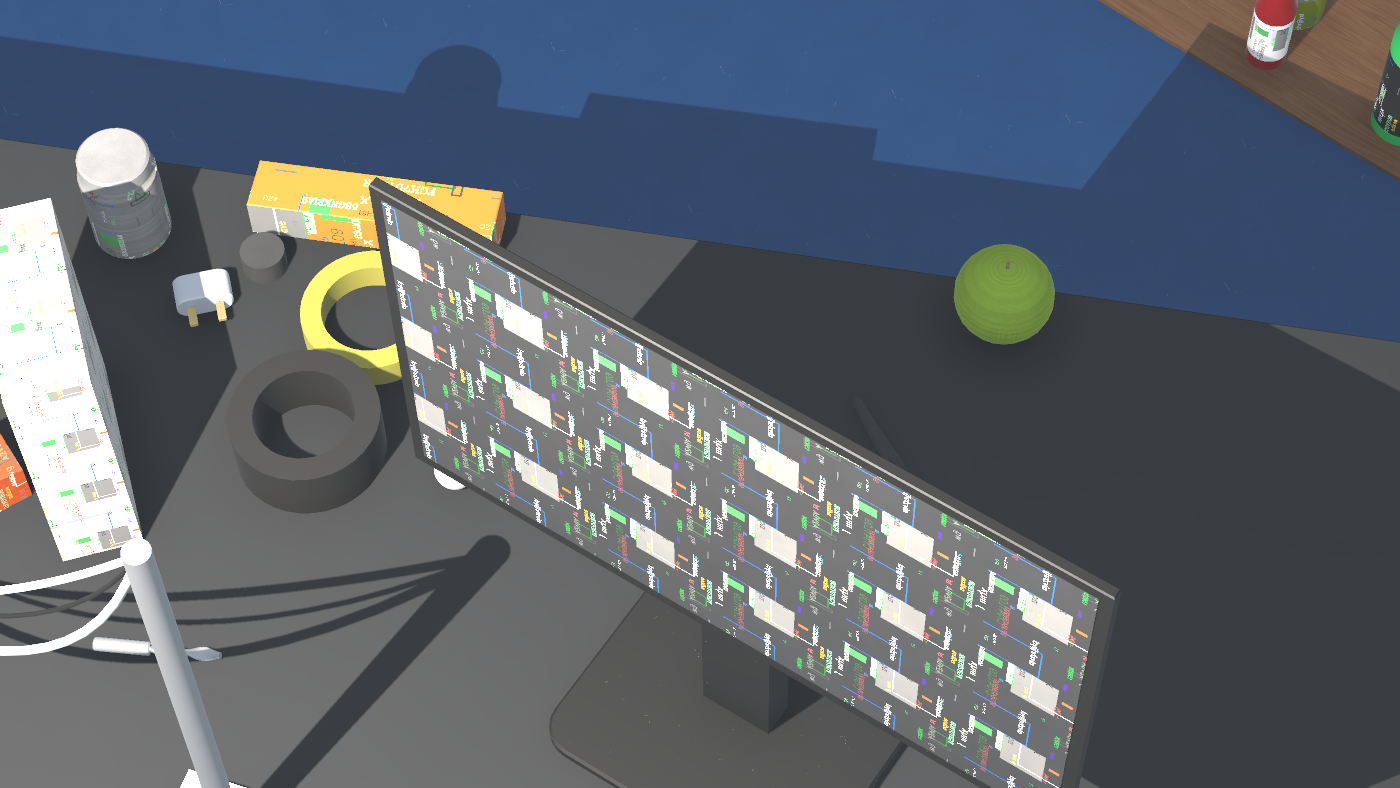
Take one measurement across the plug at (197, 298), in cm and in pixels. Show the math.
Physical size: about 4.2 cm
Opposite edges: (176, 303), (231, 292)
Size in the image = sqrt((231 - 176)^2 + (303 - 292)^2) = 56 px
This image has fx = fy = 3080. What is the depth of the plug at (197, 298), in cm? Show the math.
Depth = focal length * physical size / size in the image = 3080 * 4.2 / 56 = 231.0 cm
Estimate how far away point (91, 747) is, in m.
2.18
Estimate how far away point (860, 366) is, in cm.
234.4
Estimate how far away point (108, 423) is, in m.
2.19
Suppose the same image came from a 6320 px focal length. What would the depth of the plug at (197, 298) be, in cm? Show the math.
Depth = focal length * physical size / size in the image = 6320 * 4.2 / 56 = 474.0 cm
